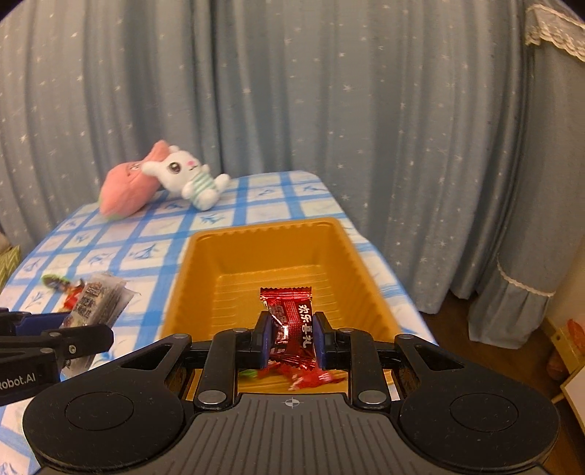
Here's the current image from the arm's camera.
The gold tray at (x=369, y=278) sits 10.8 in from the camera.
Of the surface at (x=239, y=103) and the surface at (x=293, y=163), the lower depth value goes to the surface at (x=239, y=103).
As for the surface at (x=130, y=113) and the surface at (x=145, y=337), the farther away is the surface at (x=130, y=113).
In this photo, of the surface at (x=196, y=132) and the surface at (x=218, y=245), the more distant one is the surface at (x=196, y=132).
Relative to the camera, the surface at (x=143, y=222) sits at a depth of 22.3 in.
